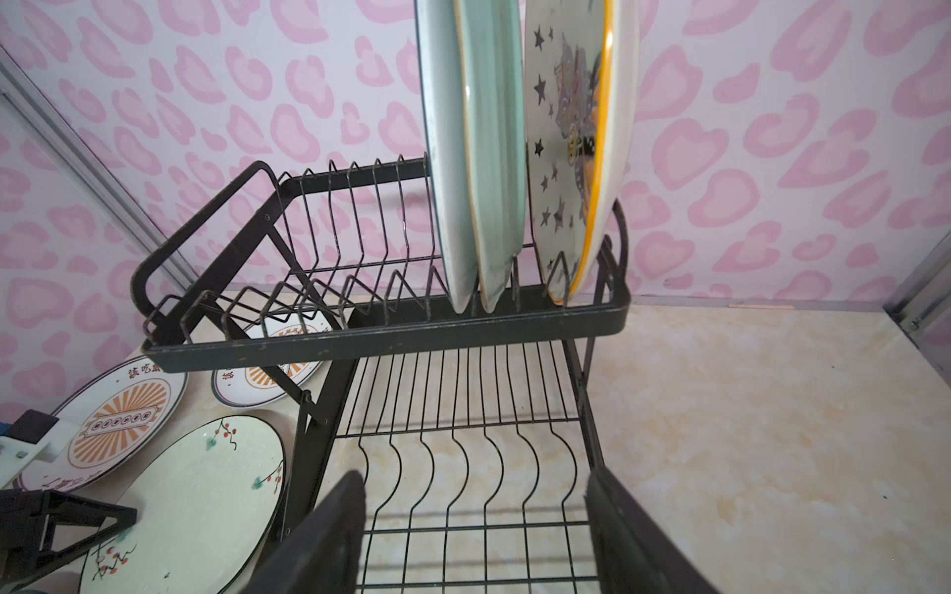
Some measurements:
Input: Align with the dish rack @ column 385, row 334: left or right?
A) left
B) right
Output: A
Input: How far does the hand have to reach forward to get level with the dish rack @ column 385, row 334?
A) 0.04 m
B) 0.08 m
Output: B
